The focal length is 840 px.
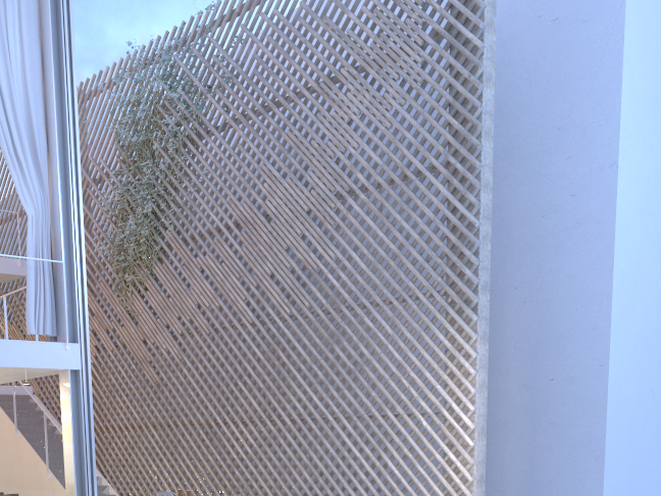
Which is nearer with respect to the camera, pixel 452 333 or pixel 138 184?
pixel 452 333

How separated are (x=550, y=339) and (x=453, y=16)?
2.12m

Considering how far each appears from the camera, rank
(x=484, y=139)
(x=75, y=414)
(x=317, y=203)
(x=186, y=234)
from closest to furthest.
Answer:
1. (x=75, y=414)
2. (x=484, y=139)
3. (x=317, y=203)
4. (x=186, y=234)

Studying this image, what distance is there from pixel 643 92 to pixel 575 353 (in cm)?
169

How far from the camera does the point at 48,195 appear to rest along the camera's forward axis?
570 centimetres

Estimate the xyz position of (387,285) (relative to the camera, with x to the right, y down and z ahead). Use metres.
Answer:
(0.39, 0.26, 6.15)

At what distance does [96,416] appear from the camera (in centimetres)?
826

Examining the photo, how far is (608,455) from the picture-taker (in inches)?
230

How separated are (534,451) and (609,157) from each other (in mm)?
1959

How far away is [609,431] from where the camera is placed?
231 inches

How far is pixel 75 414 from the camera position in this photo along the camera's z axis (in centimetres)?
544

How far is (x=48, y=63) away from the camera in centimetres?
582

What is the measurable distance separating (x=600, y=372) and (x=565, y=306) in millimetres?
543

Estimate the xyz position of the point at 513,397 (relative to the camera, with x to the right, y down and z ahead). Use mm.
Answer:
(1378, 1072, 6452)

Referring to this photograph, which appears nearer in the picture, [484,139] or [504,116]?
[484,139]

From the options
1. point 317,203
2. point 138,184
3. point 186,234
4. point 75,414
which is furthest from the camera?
point 138,184

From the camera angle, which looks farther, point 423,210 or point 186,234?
point 186,234

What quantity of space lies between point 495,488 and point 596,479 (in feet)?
2.77

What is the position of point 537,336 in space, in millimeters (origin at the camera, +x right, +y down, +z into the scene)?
(1491, 628, 6404)

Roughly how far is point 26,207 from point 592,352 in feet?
12.6

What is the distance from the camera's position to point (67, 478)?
5.33 m

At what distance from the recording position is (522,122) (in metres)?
6.84

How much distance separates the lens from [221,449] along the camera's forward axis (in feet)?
22.9
